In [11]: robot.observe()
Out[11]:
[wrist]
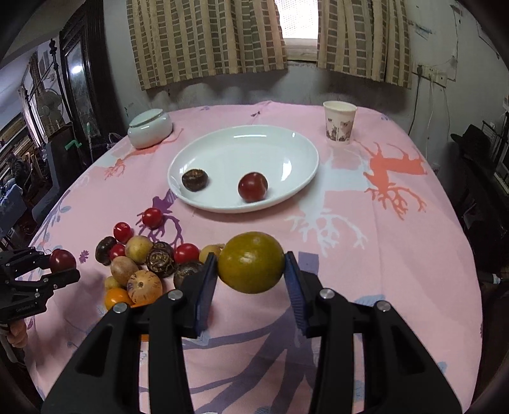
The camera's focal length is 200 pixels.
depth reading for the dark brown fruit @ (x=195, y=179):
292 mm
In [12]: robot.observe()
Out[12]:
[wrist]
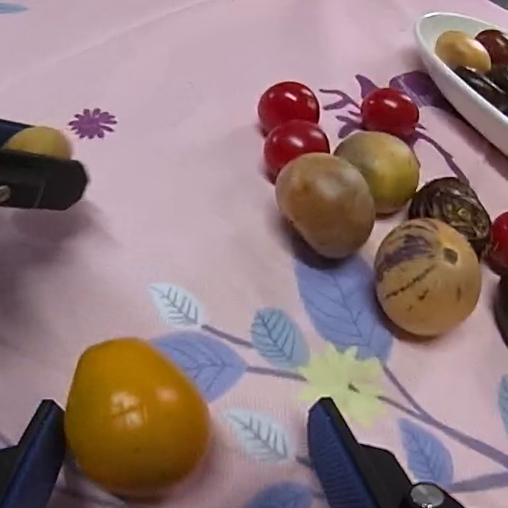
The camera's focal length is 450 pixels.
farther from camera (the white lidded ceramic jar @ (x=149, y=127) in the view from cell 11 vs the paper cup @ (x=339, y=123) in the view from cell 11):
The white lidded ceramic jar
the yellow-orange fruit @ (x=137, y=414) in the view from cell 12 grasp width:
40 mm
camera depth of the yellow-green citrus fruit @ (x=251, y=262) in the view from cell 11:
100 mm
